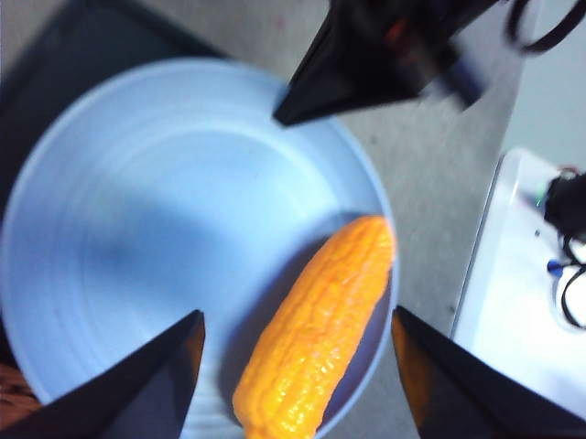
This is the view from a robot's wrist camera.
Q: Left or right: where is the plate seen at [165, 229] relative to the jaws?
A: left
Q: The corn: how far in front of the fingers, along the direction the hand points?
A: Around 7.9 cm to go.
Q: Sideways distance, fingertips to the corn?
A: Maybe 0.8 cm to the right.
Q: Range to the plate?
A: Maybe 24.2 cm.
Q: How far up or down in the gripper frame must the TCP shift to be aligned with the corn?
A: You need 6.0 cm down.
